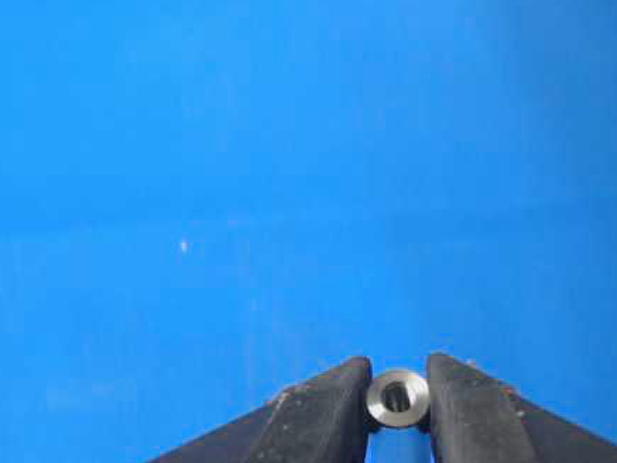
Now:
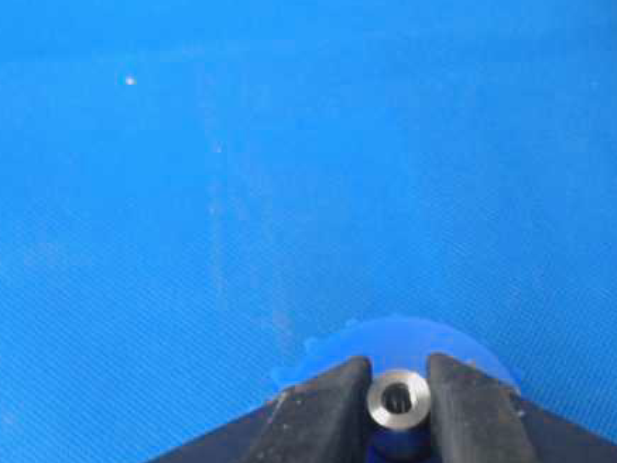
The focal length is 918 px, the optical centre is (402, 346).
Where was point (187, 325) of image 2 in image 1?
hidden
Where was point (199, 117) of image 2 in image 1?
[240, 278]
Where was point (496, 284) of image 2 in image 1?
hidden
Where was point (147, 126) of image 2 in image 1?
[197, 285]
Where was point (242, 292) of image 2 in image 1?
hidden
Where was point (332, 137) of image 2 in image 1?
[348, 297]
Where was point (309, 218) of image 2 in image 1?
[328, 366]
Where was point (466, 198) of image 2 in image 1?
[457, 351]
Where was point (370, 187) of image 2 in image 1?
[379, 340]
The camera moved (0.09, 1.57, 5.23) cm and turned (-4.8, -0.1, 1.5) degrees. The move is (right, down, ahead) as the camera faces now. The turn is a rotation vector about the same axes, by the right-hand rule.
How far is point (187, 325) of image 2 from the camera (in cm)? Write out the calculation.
In image 1: hidden, so can't triangulate
Depth ≈ 22.3 cm
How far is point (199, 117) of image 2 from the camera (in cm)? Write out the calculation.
In image 1: (240, 278)
Lens distortion: small
Without the rotation = (240, 278) rotated by (4.8, 0.1, -1.5) degrees = (237, 204)
Shift in y = 204 - 117 = 87 px
Pixels from centre = 204 - 346 = -142 px
Depth = (focal length × move down - pixels from centre × move ahead) / shift = (918 × 1.57 - (-142) × 5.23) / 87 = (1441.26 - (-742.66)) / 87 = 2183.92 / 87 = 25.1 cm
